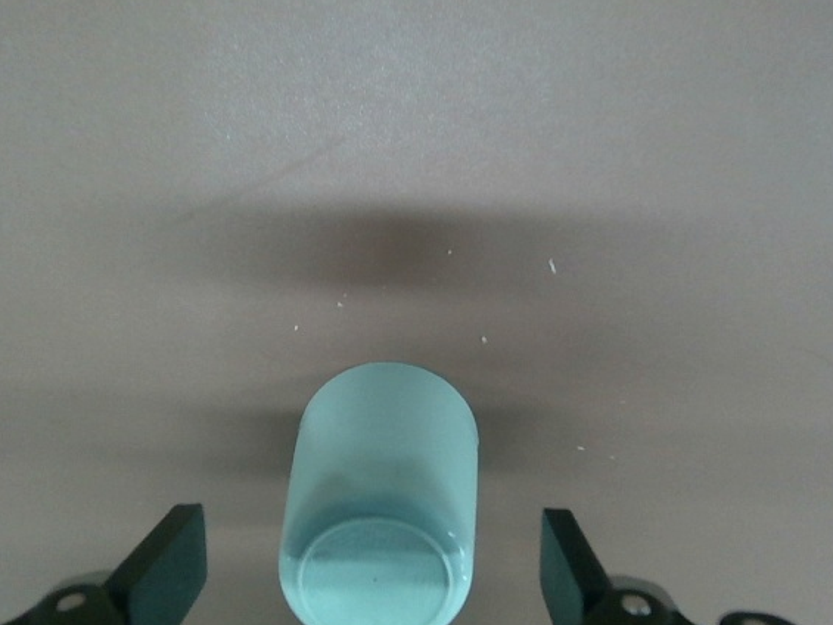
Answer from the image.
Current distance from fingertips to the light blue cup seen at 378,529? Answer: About 8 millimetres
